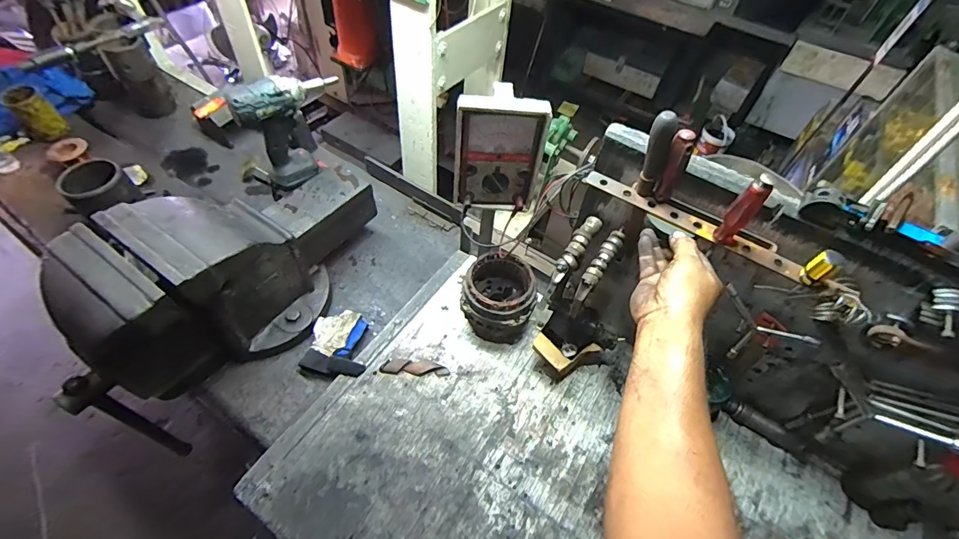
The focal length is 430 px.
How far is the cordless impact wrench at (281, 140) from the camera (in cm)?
82.4
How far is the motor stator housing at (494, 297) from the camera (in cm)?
79.0
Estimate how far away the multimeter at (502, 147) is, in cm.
62.5
